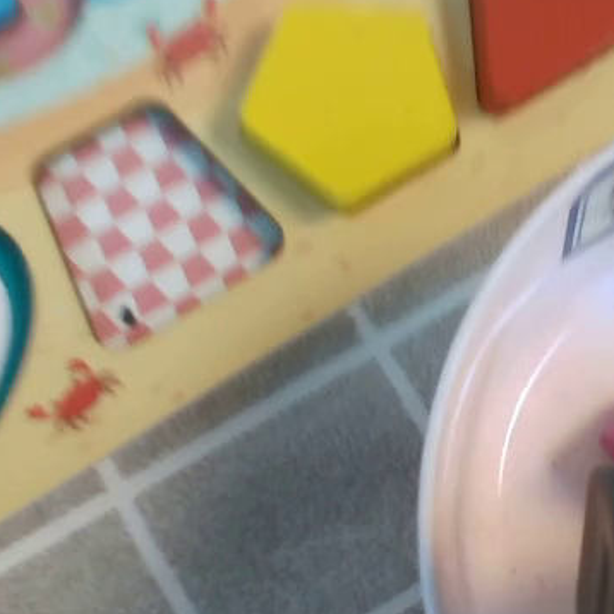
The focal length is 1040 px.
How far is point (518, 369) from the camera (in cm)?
17.2
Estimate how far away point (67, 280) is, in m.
0.174
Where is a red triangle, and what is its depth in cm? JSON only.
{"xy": [551, 6], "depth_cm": 18.3}
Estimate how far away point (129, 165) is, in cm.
17.8
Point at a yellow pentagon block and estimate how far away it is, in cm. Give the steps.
Pixel: (349, 105)
Opposite edges: (243, 130), (439, 71)
Apparent size = sqrt((439 - 243)^2 + (130 - 71)^2) = 205 px
Real size ≈ 3.4 cm
Distance = focal length * real size / apparent size = 1040 * 3.4 / 205 = 17.2 cm
